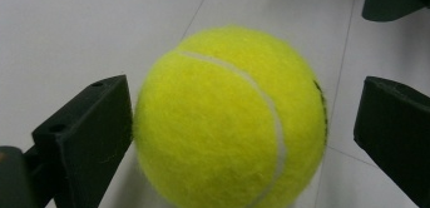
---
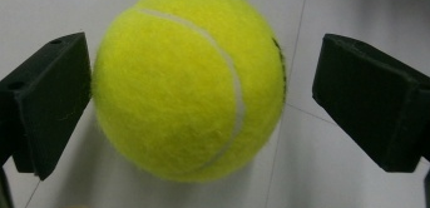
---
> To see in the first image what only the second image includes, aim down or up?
down
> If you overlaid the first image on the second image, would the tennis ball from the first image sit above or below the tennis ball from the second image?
below
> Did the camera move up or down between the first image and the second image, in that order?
down
